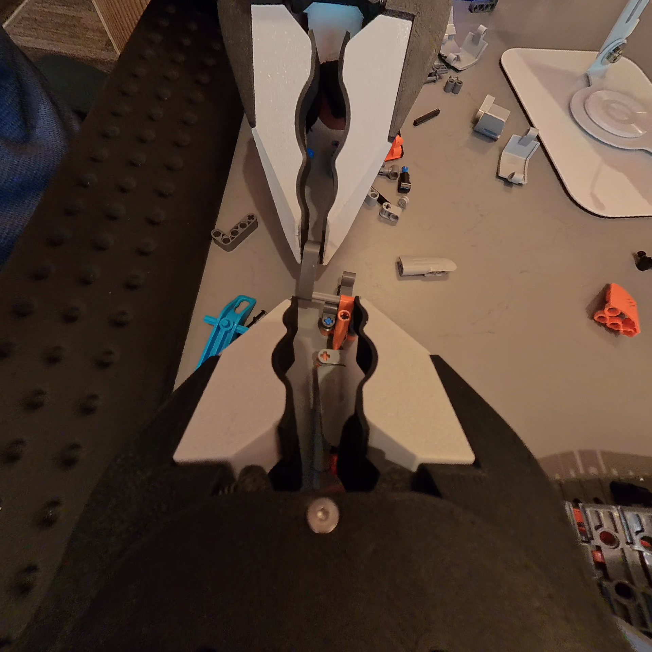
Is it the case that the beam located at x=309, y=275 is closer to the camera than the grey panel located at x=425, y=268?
yes

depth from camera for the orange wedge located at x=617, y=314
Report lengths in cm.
18.0

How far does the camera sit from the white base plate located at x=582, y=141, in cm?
25.4

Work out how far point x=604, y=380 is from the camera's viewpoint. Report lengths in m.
0.178

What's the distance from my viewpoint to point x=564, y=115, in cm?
26.5

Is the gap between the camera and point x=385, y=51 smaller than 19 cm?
yes

